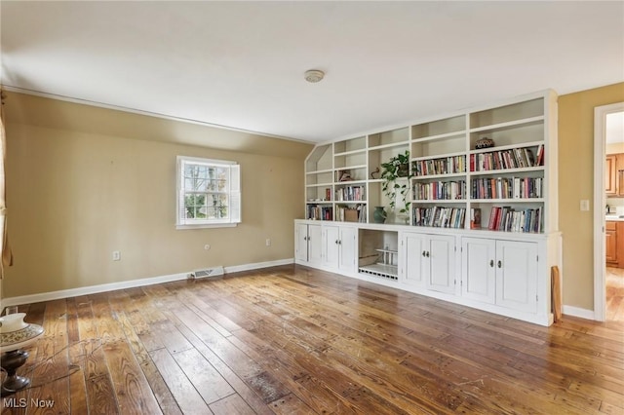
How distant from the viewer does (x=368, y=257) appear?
4977mm

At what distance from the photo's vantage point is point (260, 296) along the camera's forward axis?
12.7 feet

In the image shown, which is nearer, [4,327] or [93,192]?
[4,327]

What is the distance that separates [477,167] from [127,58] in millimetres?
3686

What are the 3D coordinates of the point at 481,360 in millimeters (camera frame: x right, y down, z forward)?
(1249, 1134, 2273)

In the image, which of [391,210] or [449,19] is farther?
[391,210]

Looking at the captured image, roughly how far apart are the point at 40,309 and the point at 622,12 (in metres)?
5.60

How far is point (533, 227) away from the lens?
3.23 m

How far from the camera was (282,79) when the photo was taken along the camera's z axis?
9.37ft

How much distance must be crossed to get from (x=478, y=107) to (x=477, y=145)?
44 cm

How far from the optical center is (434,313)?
10.7 feet

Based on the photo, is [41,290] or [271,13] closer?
[271,13]

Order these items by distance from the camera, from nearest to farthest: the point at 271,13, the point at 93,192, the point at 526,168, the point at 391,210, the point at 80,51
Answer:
the point at 271,13 < the point at 80,51 < the point at 526,168 < the point at 93,192 < the point at 391,210

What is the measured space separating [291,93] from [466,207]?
8.10 ft

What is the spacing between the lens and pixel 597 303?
10.1 ft

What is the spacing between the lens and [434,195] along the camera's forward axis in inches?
161

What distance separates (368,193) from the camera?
16.1 ft

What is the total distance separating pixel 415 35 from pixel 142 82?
2.46m

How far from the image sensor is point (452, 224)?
3871mm

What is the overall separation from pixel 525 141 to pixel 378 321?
103 inches

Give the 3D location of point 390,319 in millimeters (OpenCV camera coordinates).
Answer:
(788, 1120, 3090)

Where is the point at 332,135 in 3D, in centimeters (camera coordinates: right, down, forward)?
(36, -123, 530)

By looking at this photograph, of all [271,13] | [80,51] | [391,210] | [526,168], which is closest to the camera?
[271,13]
